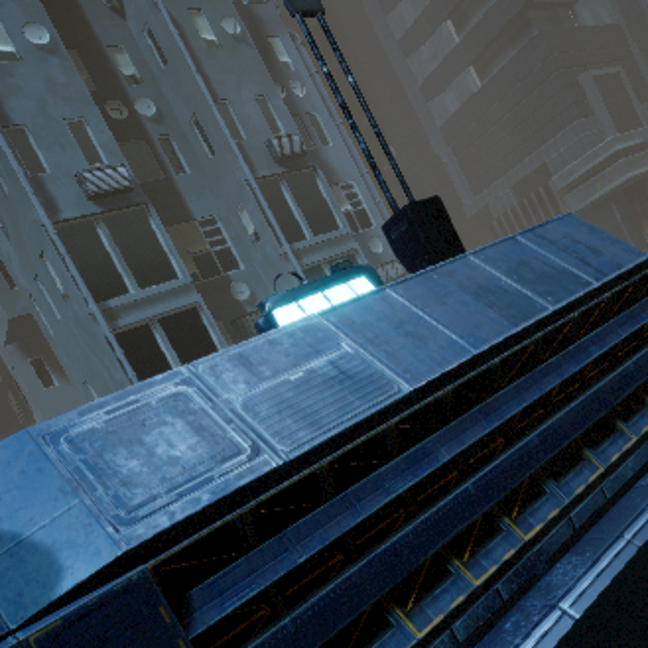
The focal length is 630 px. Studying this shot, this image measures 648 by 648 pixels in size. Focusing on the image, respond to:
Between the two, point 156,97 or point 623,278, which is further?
point 156,97

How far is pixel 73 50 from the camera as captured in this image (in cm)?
2146

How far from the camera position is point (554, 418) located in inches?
165

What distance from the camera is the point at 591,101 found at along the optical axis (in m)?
34.2

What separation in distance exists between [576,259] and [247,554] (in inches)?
152

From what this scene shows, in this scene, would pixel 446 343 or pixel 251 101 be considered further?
pixel 251 101

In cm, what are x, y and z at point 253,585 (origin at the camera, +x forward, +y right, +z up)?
(287, -33, -124)

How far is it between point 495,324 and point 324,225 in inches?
696

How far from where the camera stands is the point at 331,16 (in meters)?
41.3

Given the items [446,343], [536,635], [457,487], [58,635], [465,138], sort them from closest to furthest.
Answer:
1. [58,635]
2. [536,635]
3. [457,487]
4. [446,343]
5. [465,138]

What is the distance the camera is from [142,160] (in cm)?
2128

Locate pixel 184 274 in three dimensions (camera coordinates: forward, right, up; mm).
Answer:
(18616, -3745, 1199)

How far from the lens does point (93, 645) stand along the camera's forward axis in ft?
8.18

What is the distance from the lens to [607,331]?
4849mm

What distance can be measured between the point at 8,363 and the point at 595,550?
26.8 meters

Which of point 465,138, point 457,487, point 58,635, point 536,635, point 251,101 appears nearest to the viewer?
point 58,635

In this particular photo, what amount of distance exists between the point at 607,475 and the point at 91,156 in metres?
17.5

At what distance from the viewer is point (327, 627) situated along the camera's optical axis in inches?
116

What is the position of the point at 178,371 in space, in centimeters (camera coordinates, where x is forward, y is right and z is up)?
(374, -81, -30)

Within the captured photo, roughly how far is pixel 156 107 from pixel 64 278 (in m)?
7.52

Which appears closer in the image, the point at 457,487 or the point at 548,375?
the point at 457,487

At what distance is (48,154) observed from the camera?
1814cm

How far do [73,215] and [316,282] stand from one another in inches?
541
